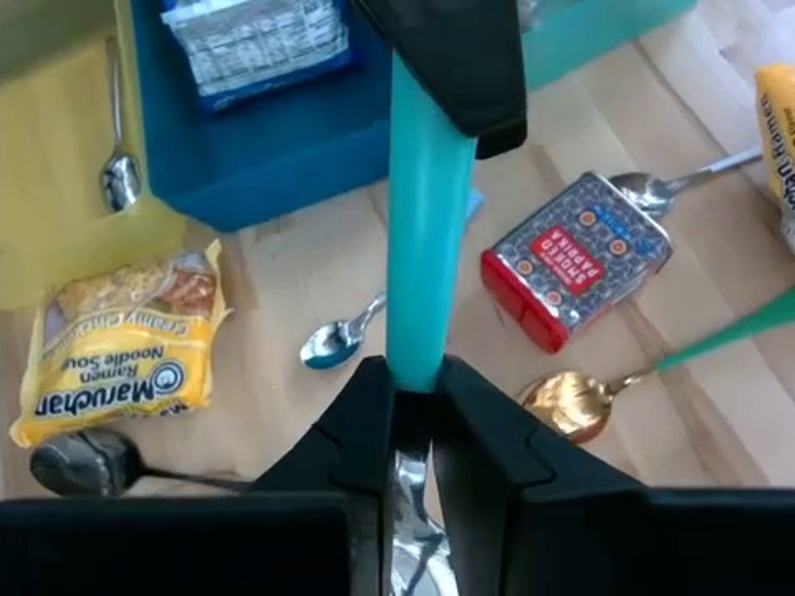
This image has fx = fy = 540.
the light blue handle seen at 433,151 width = 1.2 cm
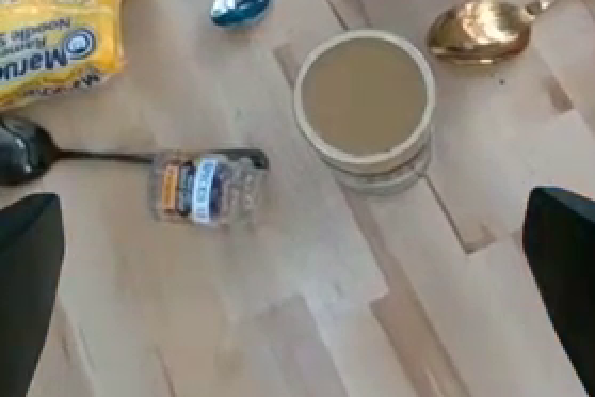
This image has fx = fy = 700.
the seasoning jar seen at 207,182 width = 3.9 cm
